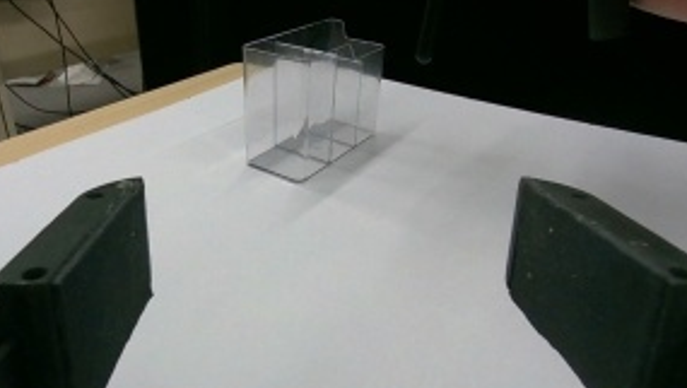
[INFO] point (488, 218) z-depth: 39 centimeters
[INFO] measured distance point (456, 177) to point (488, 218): 6 centimeters
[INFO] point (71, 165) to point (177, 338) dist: 22 centimeters
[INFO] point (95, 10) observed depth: 161 centimeters
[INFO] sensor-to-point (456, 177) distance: 44 centimeters
